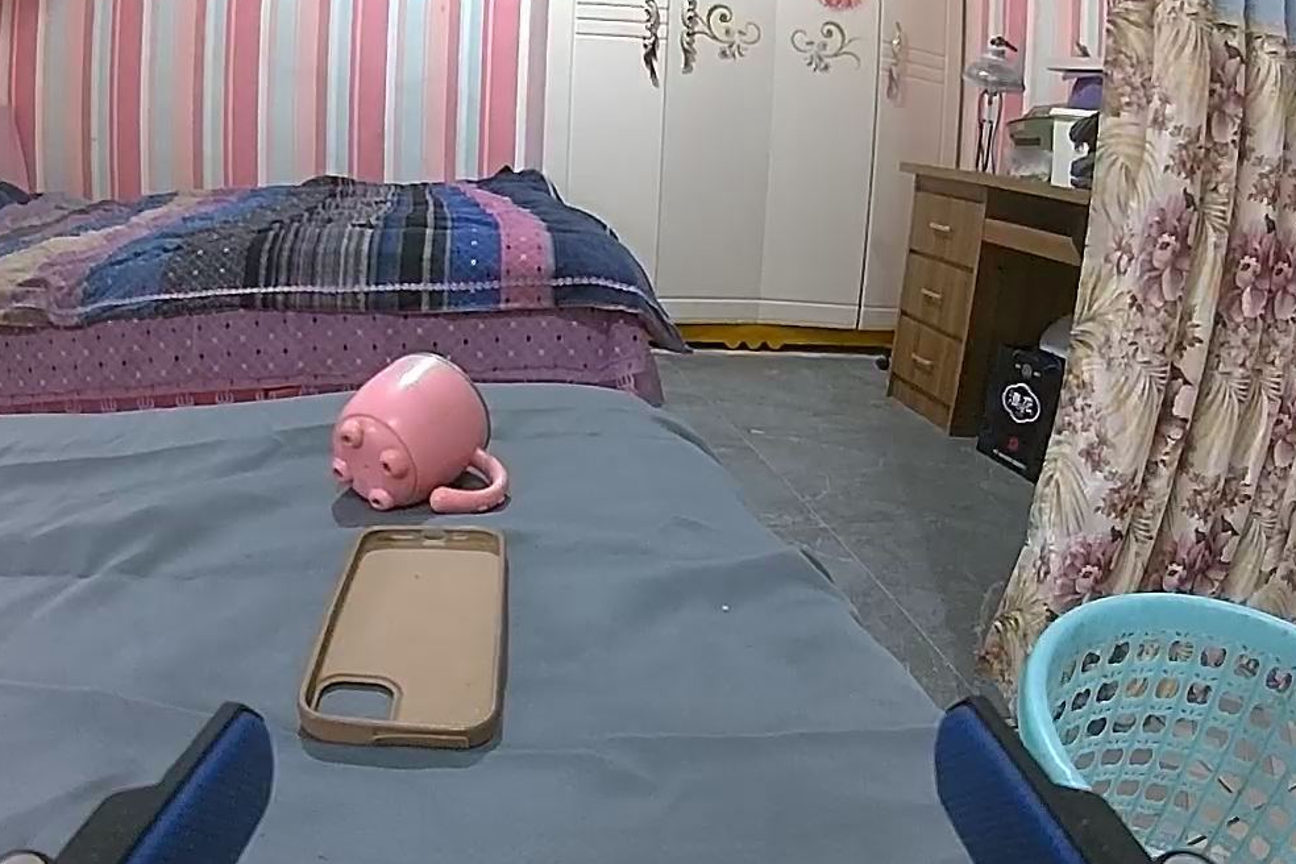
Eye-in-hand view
Image-space vertical direction of the tan phone case seen at (410, 634) relative to the tipped pink pig mug: up or down?
1. up
2. down
2. down
Can you tell me if the tipped pink pig mug is too wide for a gripper that opens to 160 millimeters?
1. No
2. Yes
1. No
